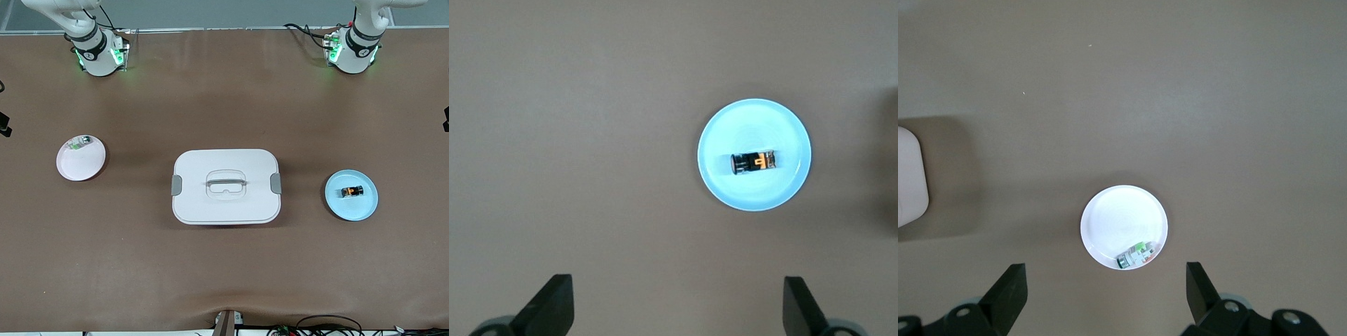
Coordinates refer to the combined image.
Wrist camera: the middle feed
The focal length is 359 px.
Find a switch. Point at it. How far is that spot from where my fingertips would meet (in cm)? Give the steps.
Where the fingertips would meet: at (678, 296), depth ≈ 16.4 cm
Switch: at (753, 162), depth ≈ 57.3 cm
Ahead = object depth − fingertip depth = 57.3 − 16.4 = 40.9 cm
Right of the fingertips ≈ 9.5 cm
Down from the fingertips ≈ -6.0 cm
Straight-line distance = √(ahead² + right² + down²) = √(40.9² + 9.5² + (-6.0)²) = 42.4 cm
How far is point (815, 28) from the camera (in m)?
0.587
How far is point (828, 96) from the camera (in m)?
0.596
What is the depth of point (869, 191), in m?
0.606
